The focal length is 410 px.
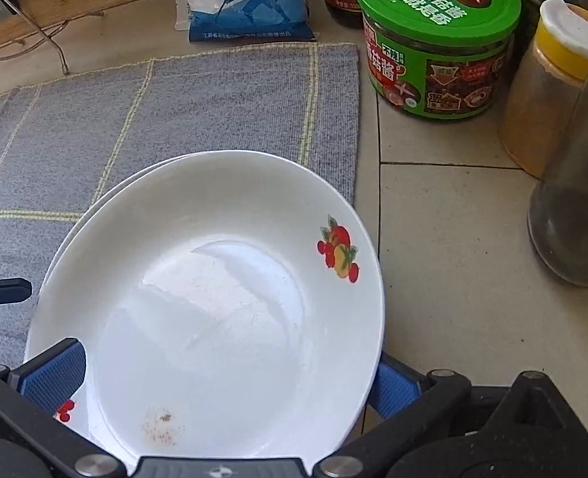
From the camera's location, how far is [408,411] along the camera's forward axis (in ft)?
0.254

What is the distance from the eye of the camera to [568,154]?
16.3cm

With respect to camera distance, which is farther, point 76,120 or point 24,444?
point 76,120

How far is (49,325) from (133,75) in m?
0.267

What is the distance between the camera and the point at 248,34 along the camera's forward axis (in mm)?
314

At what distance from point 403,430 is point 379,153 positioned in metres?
0.208

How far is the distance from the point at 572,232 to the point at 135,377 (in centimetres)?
21.0

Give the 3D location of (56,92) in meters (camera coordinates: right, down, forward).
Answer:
(-0.238, -0.155, 0.358)

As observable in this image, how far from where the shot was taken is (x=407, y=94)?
9.74 inches

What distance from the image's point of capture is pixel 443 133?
0.834ft

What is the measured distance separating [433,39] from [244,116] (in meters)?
0.145

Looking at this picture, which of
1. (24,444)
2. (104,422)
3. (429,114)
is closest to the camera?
(24,444)

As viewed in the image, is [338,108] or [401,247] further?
[338,108]

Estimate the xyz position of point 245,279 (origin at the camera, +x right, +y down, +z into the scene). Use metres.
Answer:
(-0.018, 0.015, 0.155)

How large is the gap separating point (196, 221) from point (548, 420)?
13.8cm

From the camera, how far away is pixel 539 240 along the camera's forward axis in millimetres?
199

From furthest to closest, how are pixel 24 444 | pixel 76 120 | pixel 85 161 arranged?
pixel 76 120
pixel 85 161
pixel 24 444

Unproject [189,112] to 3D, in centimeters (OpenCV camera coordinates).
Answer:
(-7.7, -9.7, 29.9)

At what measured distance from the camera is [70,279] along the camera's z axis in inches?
6.11

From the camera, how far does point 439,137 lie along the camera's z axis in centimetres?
25.3

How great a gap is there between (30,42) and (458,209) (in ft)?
1.782

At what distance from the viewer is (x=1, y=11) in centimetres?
31.6

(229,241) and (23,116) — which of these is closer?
(229,241)
